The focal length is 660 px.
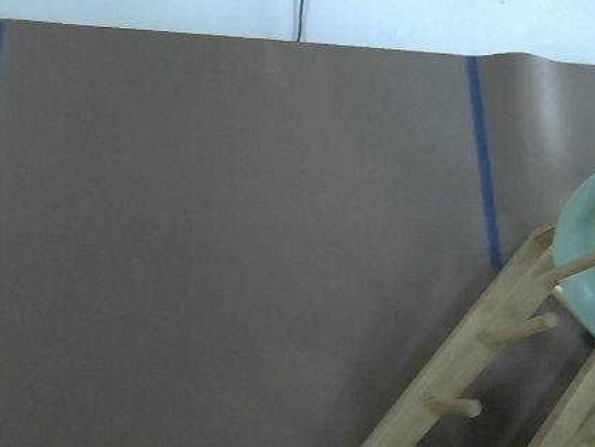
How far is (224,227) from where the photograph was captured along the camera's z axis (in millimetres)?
513

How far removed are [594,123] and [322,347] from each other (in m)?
0.34

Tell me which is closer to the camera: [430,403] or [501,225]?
[430,403]

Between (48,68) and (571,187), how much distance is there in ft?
1.49

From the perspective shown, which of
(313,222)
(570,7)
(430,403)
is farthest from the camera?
(570,7)

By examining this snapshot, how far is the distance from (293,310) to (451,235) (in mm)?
151

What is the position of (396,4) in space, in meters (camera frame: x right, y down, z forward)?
(0.110, -0.244, 0.723)

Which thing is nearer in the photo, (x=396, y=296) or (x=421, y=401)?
(x=421, y=401)

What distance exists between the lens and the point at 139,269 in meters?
0.49

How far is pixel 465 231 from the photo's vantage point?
55.0 centimetres

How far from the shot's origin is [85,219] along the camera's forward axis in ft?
1.63

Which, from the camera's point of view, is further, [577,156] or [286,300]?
[577,156]

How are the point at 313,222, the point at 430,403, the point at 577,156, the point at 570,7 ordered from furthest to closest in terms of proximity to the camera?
the point at 570,7, the point at 577,156, the point at 313,222, the point at 430,403

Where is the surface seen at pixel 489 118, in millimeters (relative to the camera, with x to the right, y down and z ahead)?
(175, -96, 586)

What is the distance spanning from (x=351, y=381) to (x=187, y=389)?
12.1 cm

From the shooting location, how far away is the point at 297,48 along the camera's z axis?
0.57 meters

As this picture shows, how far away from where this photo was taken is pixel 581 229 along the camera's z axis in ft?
1.42

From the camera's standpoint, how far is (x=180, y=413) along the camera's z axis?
1.539 ft

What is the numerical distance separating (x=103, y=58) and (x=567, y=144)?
0.41m

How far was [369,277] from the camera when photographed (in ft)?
1.72

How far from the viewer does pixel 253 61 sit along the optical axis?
1.835 ft

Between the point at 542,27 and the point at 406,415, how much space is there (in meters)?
0.52

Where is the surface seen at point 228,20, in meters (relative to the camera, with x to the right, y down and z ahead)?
(-0.070, -0.206, 0.670)
